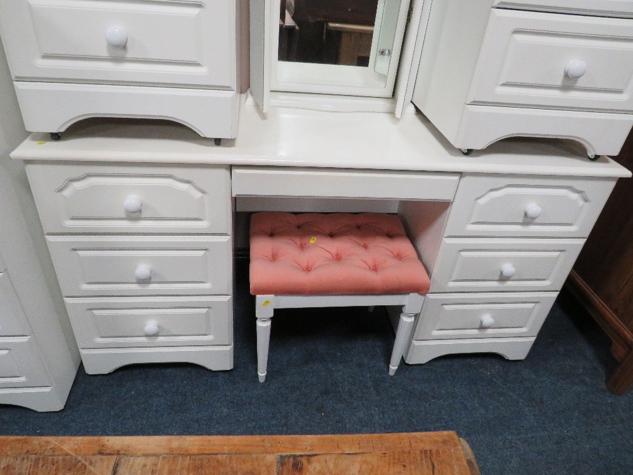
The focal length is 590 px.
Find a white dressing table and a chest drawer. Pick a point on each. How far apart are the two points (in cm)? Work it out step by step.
White dressing table: at (304, 165), depth ≈ 146.2 cm
Chest drawer: at (131, 199), depth ≈ 144.9 cm
Offset in the image plane ≈ 43.6 cm
Depth offset = 146.2 - 144.9 = 1.3 cm
Total distance = √(offset in the image plane² + depth offset²) = √(43.6² + 1.3²) = 43.6 cm
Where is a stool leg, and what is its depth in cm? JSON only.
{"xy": [263, 346], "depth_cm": 174.4}
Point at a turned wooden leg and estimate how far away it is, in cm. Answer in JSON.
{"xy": [401, 340], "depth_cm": 178.9}
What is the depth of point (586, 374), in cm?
197.7
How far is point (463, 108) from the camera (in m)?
1.464
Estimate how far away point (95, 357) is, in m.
1.760
